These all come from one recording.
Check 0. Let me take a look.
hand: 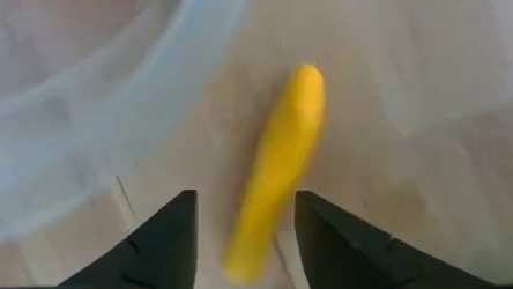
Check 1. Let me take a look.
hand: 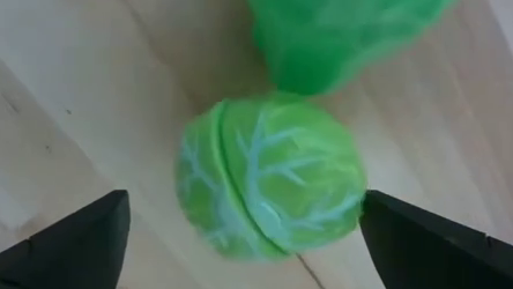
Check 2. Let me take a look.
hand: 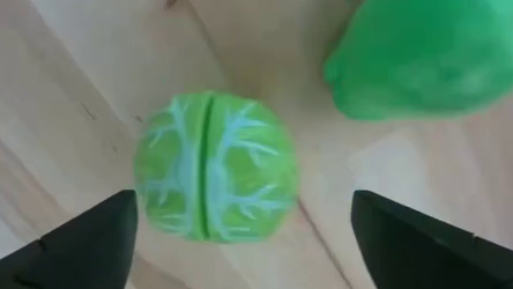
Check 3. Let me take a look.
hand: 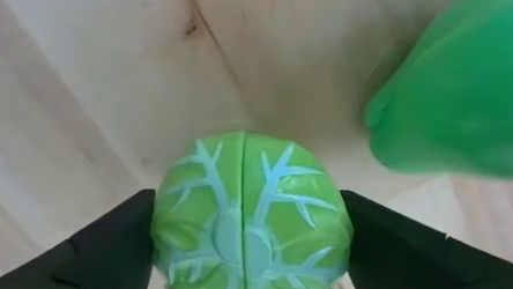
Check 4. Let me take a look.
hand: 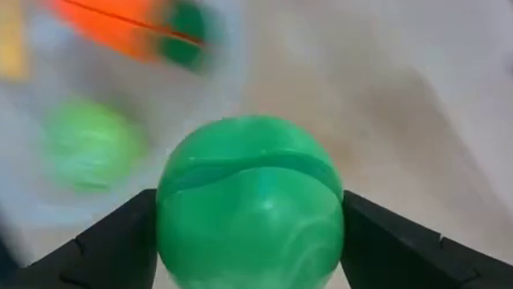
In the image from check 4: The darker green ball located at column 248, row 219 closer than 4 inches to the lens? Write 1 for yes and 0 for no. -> 1
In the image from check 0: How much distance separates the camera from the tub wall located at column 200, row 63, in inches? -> approximately 4.4 inches
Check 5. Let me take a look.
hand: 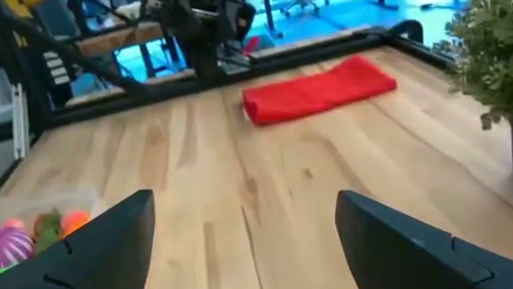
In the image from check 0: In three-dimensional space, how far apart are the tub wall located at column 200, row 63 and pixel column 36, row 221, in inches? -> approximately 3.2 inches
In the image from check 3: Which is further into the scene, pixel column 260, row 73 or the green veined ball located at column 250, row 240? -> pixel column 260, row 73
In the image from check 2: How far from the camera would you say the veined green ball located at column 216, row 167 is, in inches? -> approximately 4.0 inches
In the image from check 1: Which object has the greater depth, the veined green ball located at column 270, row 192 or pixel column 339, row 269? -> pixel column 339, row 269
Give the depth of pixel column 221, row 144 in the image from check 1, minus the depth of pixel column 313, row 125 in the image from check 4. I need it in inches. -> -4.2 inches
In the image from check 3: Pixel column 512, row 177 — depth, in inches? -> approximately 3.6 inches
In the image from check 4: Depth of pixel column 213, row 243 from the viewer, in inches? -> approximately 3.1 inches
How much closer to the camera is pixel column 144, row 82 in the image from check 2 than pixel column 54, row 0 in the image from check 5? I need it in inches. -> 74.9 inches
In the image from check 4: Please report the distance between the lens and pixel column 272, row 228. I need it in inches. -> approximately 3.1 inches
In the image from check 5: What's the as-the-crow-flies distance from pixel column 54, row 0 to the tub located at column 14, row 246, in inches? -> approximately 84.2 inches
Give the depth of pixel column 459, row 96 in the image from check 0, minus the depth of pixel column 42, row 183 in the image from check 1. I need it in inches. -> -0.8 inches
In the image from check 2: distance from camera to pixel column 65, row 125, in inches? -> approximately 5.3 inches
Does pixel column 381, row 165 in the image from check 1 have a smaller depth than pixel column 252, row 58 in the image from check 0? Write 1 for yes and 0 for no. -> 0
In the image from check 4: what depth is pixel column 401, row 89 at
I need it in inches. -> approximately 7.3 inches
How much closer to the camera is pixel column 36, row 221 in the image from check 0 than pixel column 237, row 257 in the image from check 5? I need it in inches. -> 8.9 inches
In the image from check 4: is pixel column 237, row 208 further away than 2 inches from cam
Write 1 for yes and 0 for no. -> 1
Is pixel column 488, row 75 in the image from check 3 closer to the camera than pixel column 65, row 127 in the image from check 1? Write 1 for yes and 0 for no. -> 1
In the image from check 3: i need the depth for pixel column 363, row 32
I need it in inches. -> approximately 4.4 inches
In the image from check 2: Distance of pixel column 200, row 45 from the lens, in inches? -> approximately 5.1 inches
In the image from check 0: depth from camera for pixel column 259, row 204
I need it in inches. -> approximately 4.4 inches
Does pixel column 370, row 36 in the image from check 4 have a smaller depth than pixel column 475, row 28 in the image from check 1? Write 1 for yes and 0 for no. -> 0
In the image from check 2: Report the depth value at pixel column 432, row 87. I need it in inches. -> approximately 3.9 inches
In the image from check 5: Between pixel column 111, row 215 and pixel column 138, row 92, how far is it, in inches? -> approximately 28.3 inches
